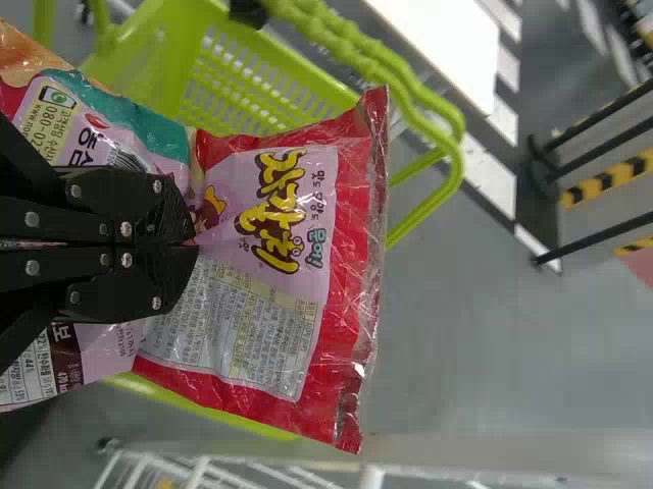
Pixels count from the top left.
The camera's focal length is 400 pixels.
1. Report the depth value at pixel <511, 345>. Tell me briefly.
Looks like 188.6 cm.
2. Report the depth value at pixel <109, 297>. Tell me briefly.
Looks like 12.7 cm.
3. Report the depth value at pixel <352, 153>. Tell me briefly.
Looks like 18.1 cm.
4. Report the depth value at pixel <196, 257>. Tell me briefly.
Looks like 17.6 cm.
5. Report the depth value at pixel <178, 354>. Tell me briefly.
Looks like 17.3 cm.
